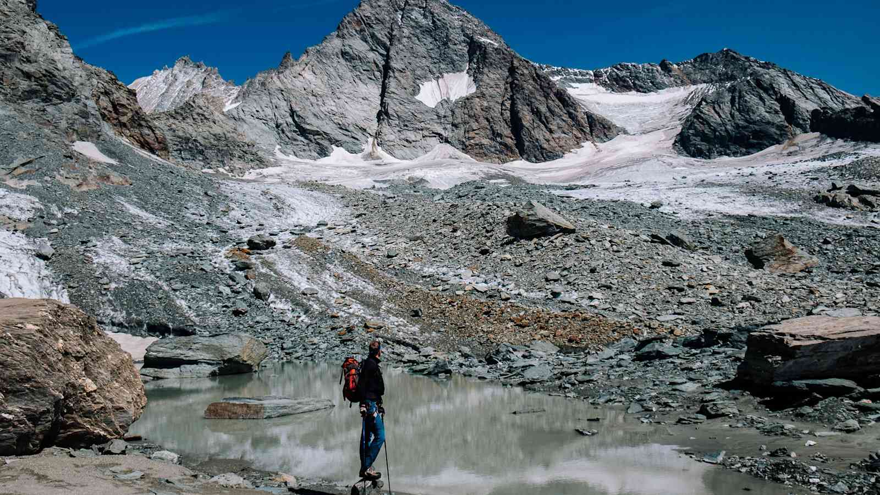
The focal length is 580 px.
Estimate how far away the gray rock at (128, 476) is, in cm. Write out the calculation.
Endpoints: (115, 477), (144, 474)
Real size ≈ 33.8 cm
Size in the image = √((144 - 115)² + (477 - 474)²) = 29 px
Distance = focal length × real size / size in the image = 580 × 33.8 / 29 = 676.0 cm
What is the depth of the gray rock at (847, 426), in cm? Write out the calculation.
Endpoints: (834, 428), (860, 424)
Real size ≈ 37.2 cm
Size in the image = √((860 - 834)² + (428 - 424)²) = 26 px
Distance = focal length × real size / size in the image = 580 × 37.2 / 26 = 829.8 cm
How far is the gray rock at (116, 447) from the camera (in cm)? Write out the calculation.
Endpoints: (102, 447), (127, 447)
Real size ≈ 34.5 cm
Size in the image = 127 - 102 = 25 px
Distance = focal length × real size / size in the image = 580 × 34.5 / 25 = 800.4 cm
